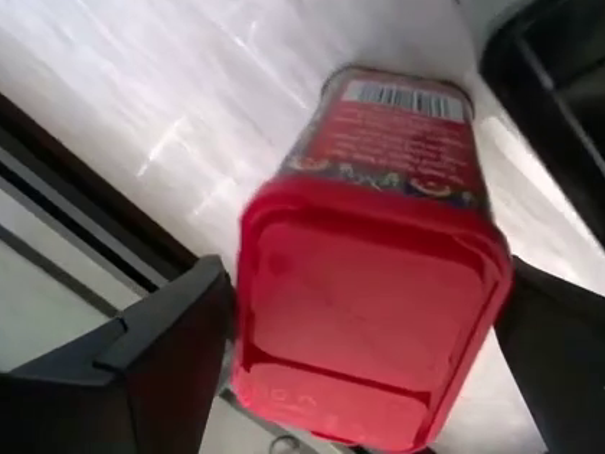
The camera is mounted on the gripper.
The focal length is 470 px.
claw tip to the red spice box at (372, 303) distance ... 2.4 centimeters.
